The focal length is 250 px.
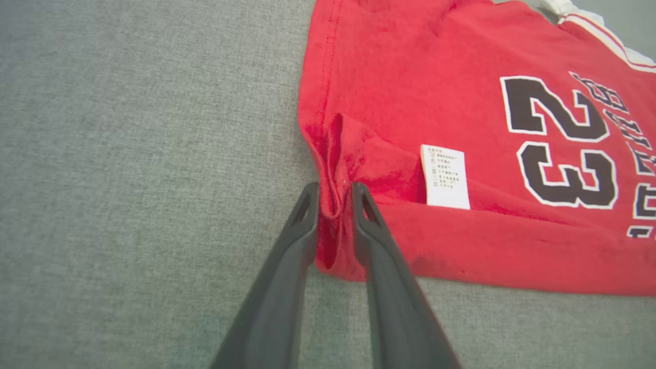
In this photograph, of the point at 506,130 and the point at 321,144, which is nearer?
the point at 321,144

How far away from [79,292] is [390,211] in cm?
13.4

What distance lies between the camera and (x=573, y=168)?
16.4 cm

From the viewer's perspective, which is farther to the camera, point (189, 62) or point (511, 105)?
point (511, 105)

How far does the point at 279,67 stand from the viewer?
149 millimetres

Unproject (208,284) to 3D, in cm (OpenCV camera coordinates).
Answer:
(-5.1, 4.6, 10.4)

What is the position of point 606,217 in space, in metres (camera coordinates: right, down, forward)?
(0.182, 0.028, 0.157)

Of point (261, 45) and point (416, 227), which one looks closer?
point (416, 227)

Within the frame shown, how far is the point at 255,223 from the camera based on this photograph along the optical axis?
0.116 m

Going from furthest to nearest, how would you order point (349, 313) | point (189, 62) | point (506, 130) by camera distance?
point (506, 130) > point (189, 62) > point (349, 313)

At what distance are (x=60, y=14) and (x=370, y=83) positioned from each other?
192mm

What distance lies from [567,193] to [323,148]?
0.161 metres

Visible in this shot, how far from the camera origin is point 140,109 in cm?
12.3

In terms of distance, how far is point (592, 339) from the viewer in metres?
0.134

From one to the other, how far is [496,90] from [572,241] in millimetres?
107

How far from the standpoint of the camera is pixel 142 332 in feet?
0.309

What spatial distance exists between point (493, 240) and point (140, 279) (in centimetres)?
16.7

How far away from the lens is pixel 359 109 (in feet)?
0.479

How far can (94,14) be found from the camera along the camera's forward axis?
0.465ft

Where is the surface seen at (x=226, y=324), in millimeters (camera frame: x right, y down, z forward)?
(-43, 62, 102)

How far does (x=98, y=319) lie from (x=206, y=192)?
0.063 meters

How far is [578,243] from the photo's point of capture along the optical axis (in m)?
0.142

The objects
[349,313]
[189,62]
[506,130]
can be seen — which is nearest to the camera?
[349,313]
